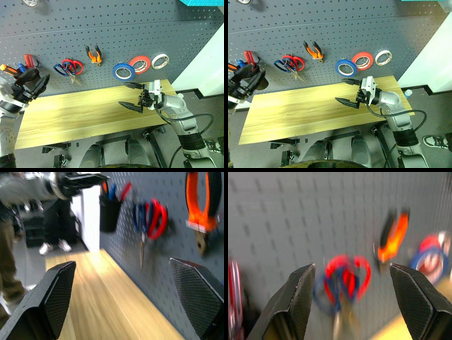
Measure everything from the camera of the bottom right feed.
### depth from camera for the point at (265, 280)
A: 9.4 centimeters B: 44.8 centimeters C: 20.5 centimeters
C

### depth from camera for the point at (283, 252)
A: 21.1 centimeters B: 14.7 centimeters C: 30.2 centimeters
A

### depth from camera for the point at (397, 281)
A: 9.6 centimeters B: 5.4 centimeters C: 17.1 centimeters D: 30.6 centimeters
A

### depth from camera for the point at (336, 249)
A: 110.4 centimeters B: 26.5 centimeters C: 225.2 centimeters D: 54.1 centimeters
B

### depth from camera for the point at (306, 216)
A: 21.8 centimeters B: 11.5 centimeters
A

### depth from camera for the point at (427, 303)
A: 6.2 centimeters B: 0.8 centimeters C: 1.5 centimeters D: 3.1 centimeters
A

### Distance of the point at (360, 199) from the lens?
A: 59.0 centimeters B: 5.6 centimeters C: 26.9 centimeters D: 12.3 centimeters
C

### Between the point at (336, 249) and the point at (427, 303), what's the distance?
A: 21.2 centimeters B: 11.9 centimeters
A

